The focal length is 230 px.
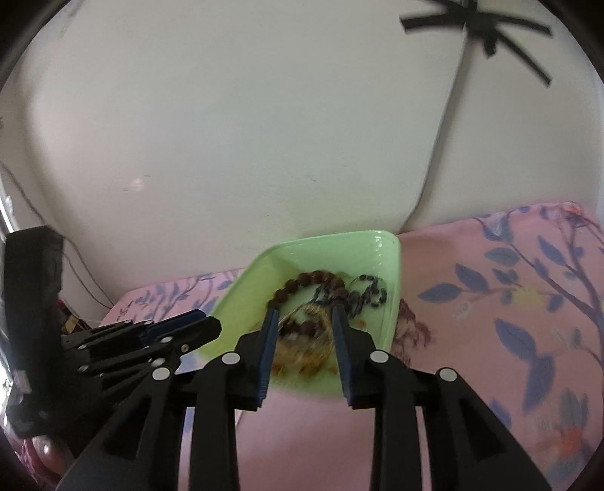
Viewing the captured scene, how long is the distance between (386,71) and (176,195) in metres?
0.312

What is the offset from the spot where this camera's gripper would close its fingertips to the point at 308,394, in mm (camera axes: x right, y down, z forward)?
(3, 76, 39)

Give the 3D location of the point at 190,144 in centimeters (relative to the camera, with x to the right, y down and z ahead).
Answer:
(-14.1, -14.2, 24.0)

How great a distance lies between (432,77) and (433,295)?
214 mm

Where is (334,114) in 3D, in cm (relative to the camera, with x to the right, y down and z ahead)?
(3.0, -14.0, 19.5)

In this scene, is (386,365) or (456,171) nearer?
(386,365)

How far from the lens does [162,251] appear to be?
1.273 feet

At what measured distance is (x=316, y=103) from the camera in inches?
7.51

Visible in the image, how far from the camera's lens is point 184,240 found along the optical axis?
0.354 metres

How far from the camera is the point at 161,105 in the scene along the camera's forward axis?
0.677 ft

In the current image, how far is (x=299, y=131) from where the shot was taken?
21.4 cm

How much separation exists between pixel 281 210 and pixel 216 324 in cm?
16.7

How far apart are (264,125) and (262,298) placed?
19.4 centimetres

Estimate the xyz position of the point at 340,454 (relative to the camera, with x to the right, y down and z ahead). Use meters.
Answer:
(0.026, 0.137, 0.117)

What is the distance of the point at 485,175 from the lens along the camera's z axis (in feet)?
0.617

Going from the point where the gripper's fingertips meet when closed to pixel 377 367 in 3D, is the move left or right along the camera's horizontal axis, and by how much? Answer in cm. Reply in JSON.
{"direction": "right", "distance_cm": 2.4}

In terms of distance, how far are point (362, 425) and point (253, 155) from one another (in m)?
0.278

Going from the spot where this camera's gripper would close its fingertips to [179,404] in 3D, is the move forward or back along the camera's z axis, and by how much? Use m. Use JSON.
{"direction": "back", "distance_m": 0.071}

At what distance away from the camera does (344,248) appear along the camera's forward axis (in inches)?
9.90

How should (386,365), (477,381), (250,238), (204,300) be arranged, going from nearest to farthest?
(386,365), (477,381), (250,238), (204,300)

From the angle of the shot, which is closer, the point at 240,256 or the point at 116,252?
the point at 240,256

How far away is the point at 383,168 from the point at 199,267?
34.2 centimetres

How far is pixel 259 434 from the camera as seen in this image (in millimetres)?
149

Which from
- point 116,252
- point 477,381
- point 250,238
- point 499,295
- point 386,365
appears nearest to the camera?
point 386,365

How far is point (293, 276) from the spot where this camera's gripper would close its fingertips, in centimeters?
16.2

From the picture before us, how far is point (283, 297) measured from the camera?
266 millimetres
